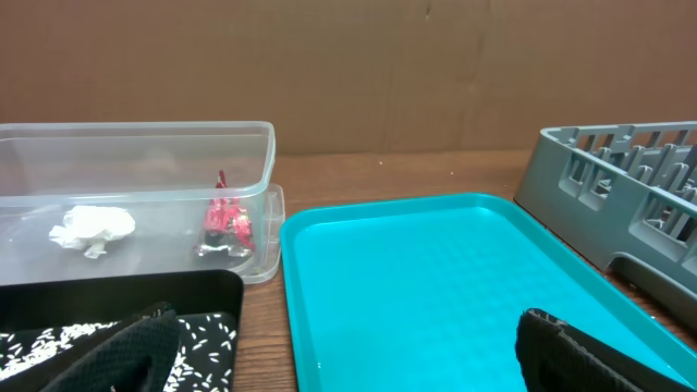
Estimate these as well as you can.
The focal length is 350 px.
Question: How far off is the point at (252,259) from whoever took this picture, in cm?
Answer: I'd estimate 34.2 cm.

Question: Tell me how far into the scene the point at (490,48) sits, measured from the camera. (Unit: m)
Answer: Depth: 0.569 m.

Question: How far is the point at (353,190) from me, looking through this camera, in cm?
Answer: It's 50.7 cm away.

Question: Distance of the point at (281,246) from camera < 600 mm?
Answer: yes

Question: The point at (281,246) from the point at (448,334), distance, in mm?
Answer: Approximately 179 mm.

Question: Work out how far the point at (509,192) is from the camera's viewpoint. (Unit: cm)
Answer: 52.3 cm.

